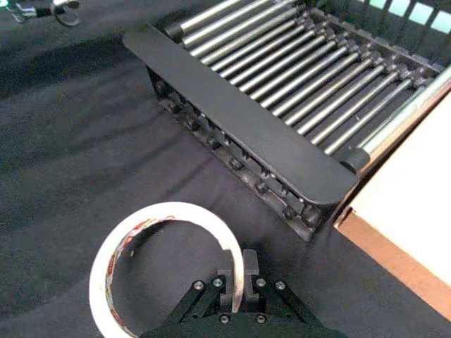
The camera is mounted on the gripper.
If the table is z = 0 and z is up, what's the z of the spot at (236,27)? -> 0.046m.
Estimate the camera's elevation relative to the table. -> 0.218m.
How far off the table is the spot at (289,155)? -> 0.089m.
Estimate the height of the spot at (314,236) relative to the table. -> 0.000m.
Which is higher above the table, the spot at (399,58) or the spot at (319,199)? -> The spot at (319,199).
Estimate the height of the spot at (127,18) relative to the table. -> 0.000m.
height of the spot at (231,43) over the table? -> 0.031m.
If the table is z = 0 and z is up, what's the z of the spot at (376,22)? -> 0.037m.
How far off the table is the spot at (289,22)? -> 0.017m.
